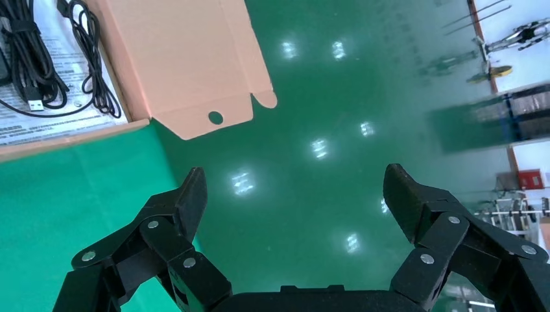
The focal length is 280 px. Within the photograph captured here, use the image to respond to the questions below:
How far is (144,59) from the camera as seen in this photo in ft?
1.15

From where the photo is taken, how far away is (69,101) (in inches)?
13.23

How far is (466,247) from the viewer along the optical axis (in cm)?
9.6

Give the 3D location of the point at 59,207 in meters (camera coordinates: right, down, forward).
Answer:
(-0.247, 0.054, 0.318)

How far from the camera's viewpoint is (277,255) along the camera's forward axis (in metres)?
0.55

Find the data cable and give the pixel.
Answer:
[25,55]

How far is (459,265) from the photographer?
10.0 cm

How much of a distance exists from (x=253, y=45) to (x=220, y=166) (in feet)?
0.71

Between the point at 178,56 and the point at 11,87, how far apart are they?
0.18 metres

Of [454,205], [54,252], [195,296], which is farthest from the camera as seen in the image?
[54,252]

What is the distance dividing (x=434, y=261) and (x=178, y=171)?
15.90 inches

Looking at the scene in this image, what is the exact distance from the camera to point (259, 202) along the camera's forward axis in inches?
21.26

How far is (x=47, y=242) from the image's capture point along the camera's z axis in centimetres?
30.5

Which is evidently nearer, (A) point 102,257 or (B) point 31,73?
(A) point 102,257

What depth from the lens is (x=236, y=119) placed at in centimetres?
43.6

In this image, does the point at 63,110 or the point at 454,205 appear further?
the point at 63,110

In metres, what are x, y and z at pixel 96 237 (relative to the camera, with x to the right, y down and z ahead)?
(-0.217, 0.094, 0.338)

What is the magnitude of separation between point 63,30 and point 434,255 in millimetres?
438
